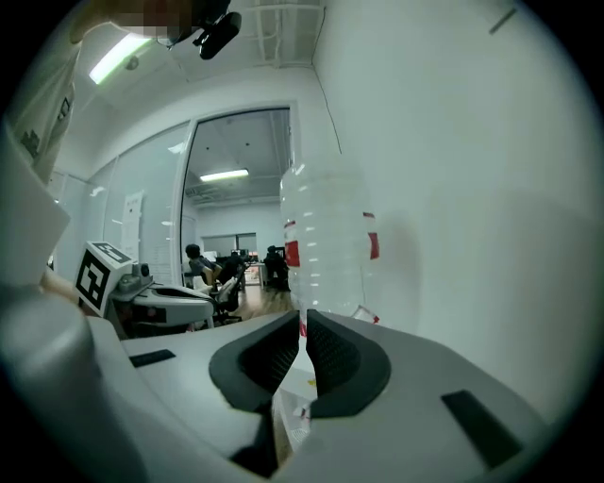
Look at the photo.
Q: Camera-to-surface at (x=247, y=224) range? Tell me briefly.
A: 450 cm.
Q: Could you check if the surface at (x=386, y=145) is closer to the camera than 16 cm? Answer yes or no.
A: no
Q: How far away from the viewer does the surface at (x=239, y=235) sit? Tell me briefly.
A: Around 455 cm.
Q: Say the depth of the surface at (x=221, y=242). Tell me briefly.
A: I'd estimate 450 cm.
